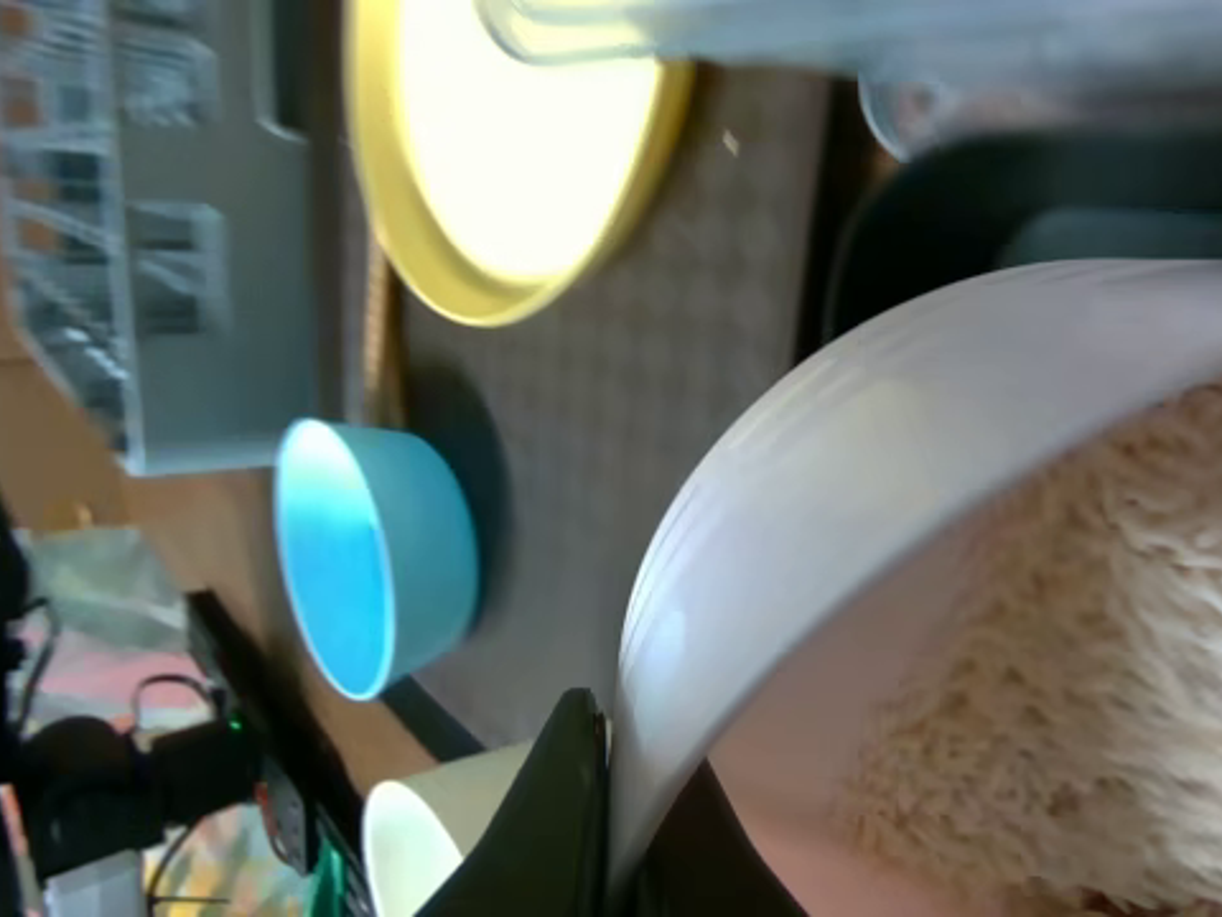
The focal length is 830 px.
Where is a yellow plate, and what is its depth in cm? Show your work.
Location: (487, 263)
Opposite edges: (442, 311), (515, 65)
Size in pixels = sqrt((515 - 442)^2 + (311 - 65)^2) = 257 px
Real size ≈ 8.9 cm
Depth = focal length * real size / size in pixels = 830 * 8.9 / 257 = 28.7 cm
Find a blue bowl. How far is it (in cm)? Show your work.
Location: (400, 548)
Opposite edges: (362, 429), (394, 681)
Size in pixels = sqrt((394 - 362)^2 + (681 - 429)^2) = 254 px
Real size ≈ 10.6 cm
Depth = focal length * real size / size in pixels = 830 * 10.6 / 254 = 34.6 cm
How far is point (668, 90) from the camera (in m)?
0.222
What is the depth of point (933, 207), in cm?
16.5
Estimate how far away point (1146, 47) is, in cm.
13.1
